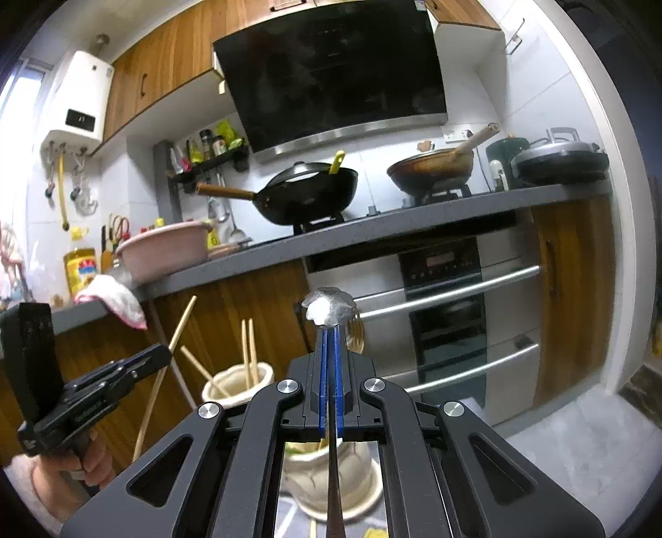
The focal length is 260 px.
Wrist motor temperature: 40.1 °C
dist the metal spoon at (328, 308) to the point at (216, 70)? Use mm. Digits only.
=> 1080
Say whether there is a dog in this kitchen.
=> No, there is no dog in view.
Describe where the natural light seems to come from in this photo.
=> A window on the left
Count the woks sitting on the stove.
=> Two
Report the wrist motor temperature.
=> 40.1 °C
